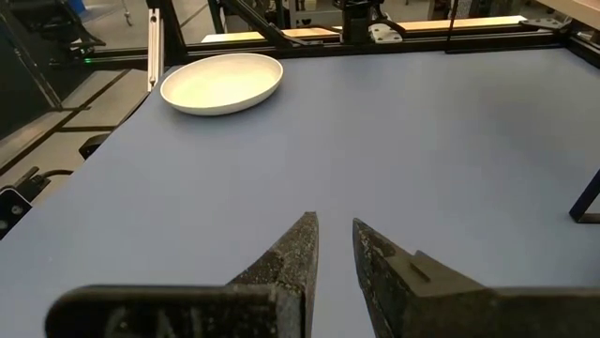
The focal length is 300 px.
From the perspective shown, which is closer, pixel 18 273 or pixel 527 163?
pixel 18 273

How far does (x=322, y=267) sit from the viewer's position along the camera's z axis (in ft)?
0.813

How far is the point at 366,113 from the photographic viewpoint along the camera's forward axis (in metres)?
0.416

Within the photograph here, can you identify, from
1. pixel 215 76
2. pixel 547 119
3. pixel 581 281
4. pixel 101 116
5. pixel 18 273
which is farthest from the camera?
pixel 101 116

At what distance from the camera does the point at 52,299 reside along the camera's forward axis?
0.243 metres

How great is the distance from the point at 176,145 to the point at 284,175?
0.519 ft

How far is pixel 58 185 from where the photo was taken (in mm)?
353

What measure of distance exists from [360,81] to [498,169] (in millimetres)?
248

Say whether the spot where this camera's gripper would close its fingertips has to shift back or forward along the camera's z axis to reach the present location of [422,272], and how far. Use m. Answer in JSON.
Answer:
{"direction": "back", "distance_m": 0.046}

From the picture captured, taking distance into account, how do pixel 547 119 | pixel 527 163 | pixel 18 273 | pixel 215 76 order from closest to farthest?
pixel 18 273
pixel 527 163
pixel 547 119
pixel 215 76

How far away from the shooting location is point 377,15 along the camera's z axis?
1.889ft

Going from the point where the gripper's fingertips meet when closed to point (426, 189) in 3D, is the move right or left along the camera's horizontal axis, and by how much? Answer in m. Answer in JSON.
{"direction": "right", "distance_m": 0.114}

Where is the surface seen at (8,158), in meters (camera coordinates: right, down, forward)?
(-1.863, -0.080, 1.918)

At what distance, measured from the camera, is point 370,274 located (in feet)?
0.273

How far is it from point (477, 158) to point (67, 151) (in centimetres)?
228.8

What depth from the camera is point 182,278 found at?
9.82 inches

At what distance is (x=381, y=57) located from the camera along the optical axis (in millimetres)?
551

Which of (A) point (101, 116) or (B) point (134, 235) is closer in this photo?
(B) point (134, 235)

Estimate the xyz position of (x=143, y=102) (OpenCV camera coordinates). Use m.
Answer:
(-0.258, -0.111, 0.495)

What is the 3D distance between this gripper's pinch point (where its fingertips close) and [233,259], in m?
0.174

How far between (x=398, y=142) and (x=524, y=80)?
25.7 centimetres

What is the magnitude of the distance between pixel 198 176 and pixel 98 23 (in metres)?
4.041

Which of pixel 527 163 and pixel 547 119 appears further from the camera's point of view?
pixel 547 119

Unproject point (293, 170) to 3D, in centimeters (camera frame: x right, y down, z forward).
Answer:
(-0.8, 0.0, 33.9)

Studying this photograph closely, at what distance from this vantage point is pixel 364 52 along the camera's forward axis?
1.866ft

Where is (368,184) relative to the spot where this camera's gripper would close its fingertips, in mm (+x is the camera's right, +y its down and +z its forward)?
(59, -4, 205)

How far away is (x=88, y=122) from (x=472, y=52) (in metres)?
2.478
